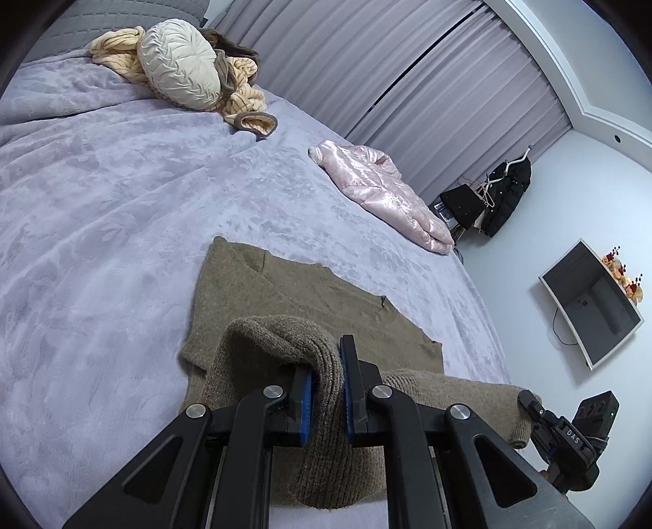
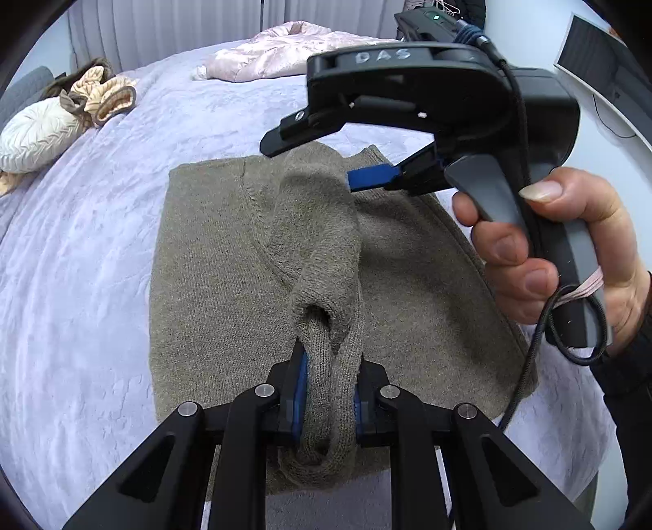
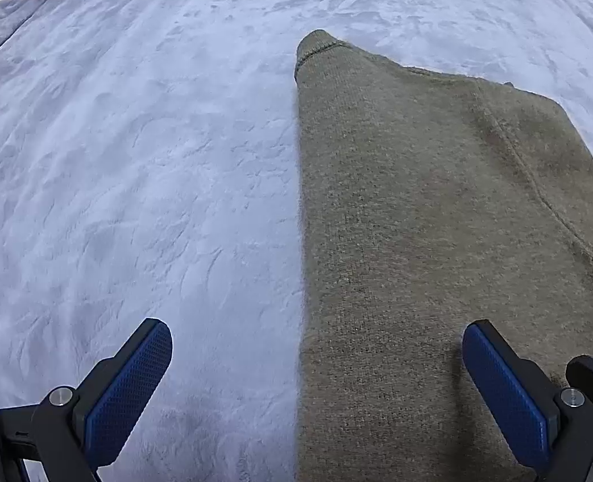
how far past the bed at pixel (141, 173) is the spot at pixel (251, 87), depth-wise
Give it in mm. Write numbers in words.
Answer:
Thirty-nine millimetres
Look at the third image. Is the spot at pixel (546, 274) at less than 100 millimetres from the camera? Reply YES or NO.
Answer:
NO
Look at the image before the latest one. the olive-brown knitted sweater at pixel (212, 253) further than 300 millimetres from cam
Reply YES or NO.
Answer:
NO
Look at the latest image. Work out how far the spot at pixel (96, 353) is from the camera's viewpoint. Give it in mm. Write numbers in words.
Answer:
One hundred seventy millimetres
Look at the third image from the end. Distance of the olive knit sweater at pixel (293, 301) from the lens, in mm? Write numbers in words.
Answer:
Three hundred eighteen millimetres
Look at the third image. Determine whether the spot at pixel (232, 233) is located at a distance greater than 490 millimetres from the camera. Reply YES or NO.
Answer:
NO
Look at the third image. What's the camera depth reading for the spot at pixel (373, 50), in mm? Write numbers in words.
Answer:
Two hundred eighty-seven millimetres
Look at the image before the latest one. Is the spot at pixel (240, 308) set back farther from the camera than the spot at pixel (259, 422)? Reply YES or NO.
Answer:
YES
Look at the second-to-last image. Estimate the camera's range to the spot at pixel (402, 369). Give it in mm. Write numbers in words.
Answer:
One hundred thirty-three millimetres
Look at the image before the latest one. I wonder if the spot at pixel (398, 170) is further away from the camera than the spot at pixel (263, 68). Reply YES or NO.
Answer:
NO
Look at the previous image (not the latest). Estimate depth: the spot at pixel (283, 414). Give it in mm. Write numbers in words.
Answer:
Sixty-eight millimetres
